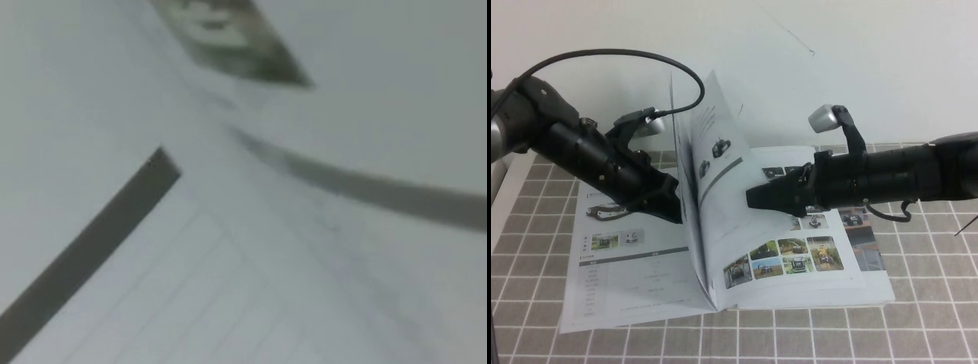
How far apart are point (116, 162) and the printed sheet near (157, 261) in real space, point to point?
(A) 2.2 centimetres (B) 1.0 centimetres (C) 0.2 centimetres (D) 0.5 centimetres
(A) 2.2 centimetres
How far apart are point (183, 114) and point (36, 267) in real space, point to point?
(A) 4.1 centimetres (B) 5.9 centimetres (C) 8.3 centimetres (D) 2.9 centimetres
(A) 4.1 centimetres
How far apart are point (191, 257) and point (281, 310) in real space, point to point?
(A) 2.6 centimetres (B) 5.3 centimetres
(A) 2.6 centimetres
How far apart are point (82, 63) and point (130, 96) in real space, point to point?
1.2 centimetres
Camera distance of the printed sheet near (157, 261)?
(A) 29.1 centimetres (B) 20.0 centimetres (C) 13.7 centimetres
(B) 20.0 centimetres
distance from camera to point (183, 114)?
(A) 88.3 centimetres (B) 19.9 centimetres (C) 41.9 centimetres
(B) 19.9 centimetres
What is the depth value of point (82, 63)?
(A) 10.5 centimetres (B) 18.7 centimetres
(B) 18.7 centimetres
